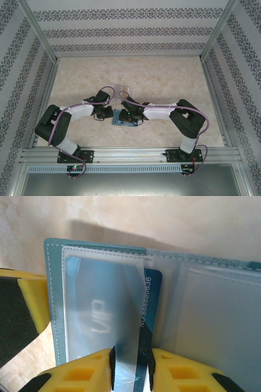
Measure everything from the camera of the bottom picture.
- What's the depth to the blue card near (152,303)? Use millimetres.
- 80mm, roughly.
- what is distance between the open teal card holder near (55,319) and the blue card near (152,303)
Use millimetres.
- Somewhere around 66mm.
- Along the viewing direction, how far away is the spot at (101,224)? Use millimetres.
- Its depth is about 94mm.
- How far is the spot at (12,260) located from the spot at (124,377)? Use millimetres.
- Best guess: 151mm.
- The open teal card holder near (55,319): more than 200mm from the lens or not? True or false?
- false
